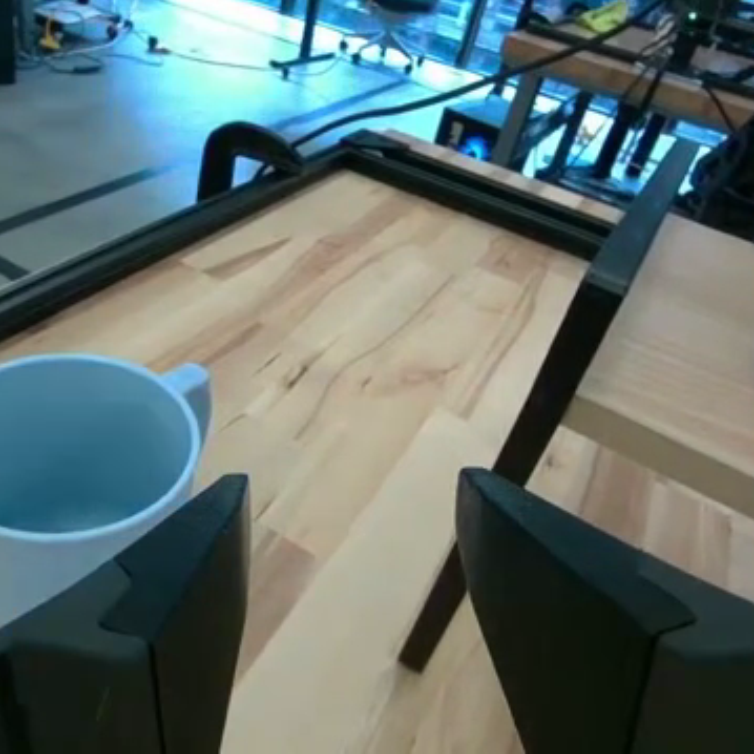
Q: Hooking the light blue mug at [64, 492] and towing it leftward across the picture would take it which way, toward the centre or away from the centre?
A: Away from the centre
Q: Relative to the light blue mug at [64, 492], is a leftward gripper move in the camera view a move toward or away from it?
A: Toward
